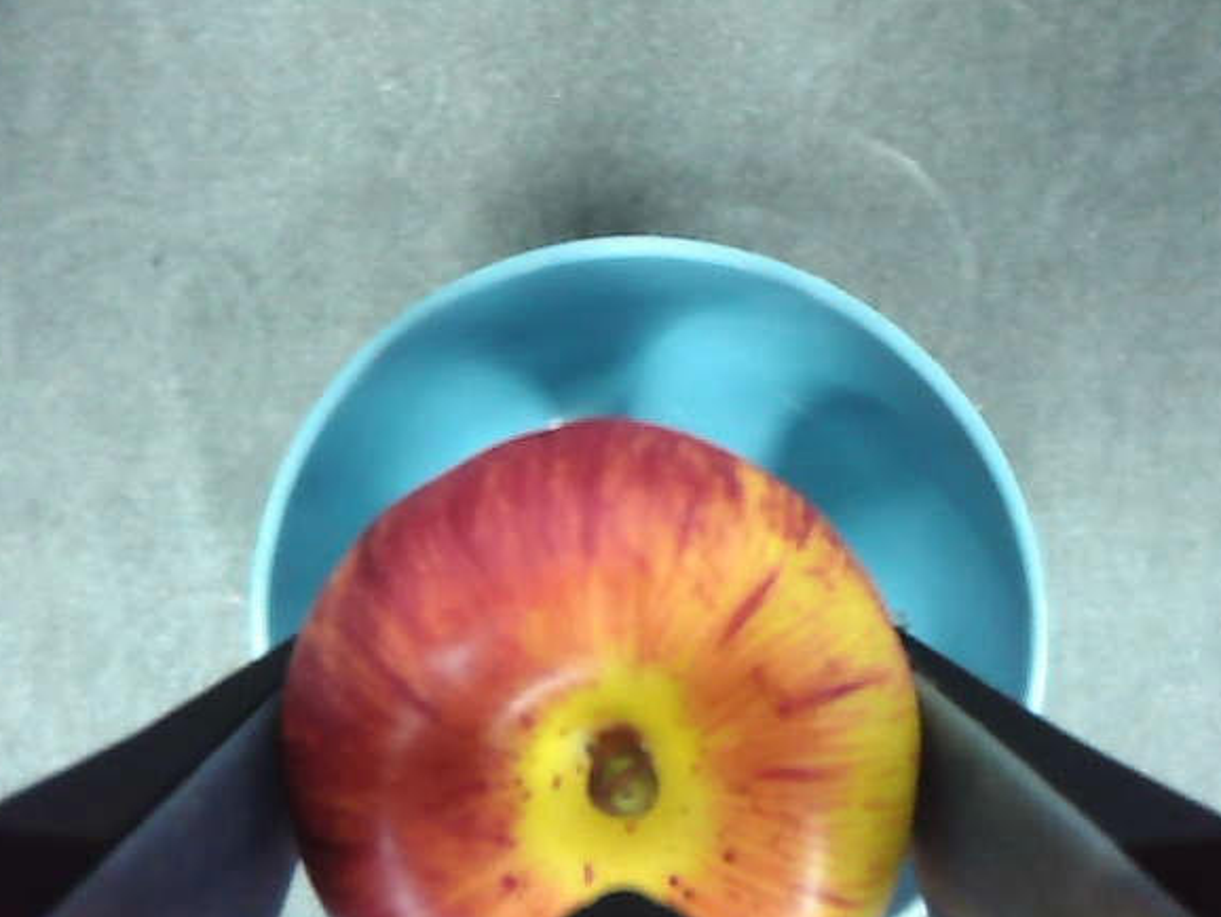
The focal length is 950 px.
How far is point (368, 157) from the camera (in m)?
0.198
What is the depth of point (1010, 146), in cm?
18.7
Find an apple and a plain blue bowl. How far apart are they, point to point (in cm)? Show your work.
Apple: at (600, 666), depth: about 8.9 cm
Plain blue bowl: at (717, 343), depth: about 17.3 cm
Difference across the image: about 4.5 cm
Depth difference = 17.3 - 8.9 = 8.4 cm
Straight-line distance = sqrt(difference across the image^2 + depth difference^2) = sqrt(4.5^2 + 8.4^2) = 9.5 cm
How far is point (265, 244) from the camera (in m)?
0.202
